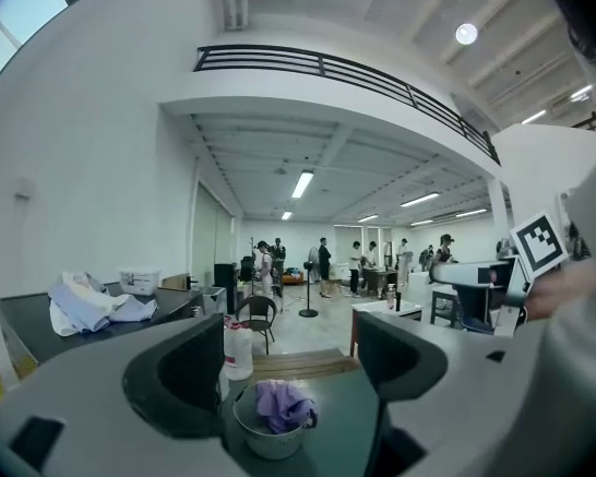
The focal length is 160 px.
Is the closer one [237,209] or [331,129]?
[331,129]

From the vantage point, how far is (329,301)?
4299mm

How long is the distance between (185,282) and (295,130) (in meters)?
2.569

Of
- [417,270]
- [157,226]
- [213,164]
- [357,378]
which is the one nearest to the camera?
[357,378]

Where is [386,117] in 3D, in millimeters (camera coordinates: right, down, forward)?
(1011, -1351, 1473)

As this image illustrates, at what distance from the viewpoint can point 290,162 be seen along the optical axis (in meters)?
2.871

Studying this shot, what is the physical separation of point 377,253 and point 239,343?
474.7 cm

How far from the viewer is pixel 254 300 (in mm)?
2210

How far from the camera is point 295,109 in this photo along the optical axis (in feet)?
4.570

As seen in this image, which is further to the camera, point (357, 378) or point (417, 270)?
point (417, 270)

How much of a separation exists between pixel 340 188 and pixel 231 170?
2597 millimetres

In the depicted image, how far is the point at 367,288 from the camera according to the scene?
4778 millimetres

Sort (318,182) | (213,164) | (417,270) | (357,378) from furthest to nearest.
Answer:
(417,270) > (318,182) > (213,164) > (357,378)

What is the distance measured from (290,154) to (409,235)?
15.001 ft

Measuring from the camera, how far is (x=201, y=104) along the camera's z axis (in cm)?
118.6

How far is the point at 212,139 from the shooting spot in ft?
6.893

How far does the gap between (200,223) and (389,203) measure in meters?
4.987

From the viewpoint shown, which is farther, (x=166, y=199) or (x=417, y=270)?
(x=417, y=270)

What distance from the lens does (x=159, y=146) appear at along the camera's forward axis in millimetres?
1235

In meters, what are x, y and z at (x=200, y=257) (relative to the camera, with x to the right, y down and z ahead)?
(-1.958, 0.384, 3.005)

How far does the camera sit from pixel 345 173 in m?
3.215

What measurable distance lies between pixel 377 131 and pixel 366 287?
440.3 cm

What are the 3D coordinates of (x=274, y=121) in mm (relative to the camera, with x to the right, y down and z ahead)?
(-298, -1529, 1864)
